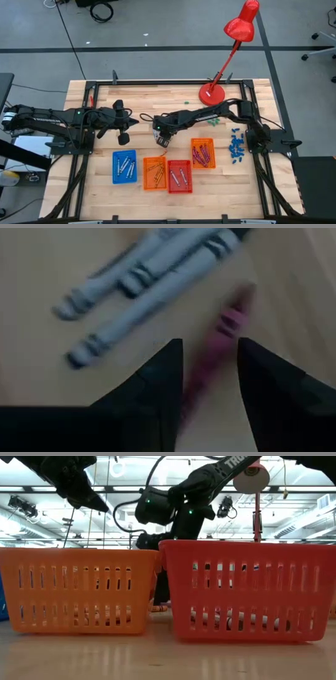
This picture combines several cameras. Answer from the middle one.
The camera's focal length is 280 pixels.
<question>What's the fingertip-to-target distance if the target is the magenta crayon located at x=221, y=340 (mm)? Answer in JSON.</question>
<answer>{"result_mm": 6}</answer>
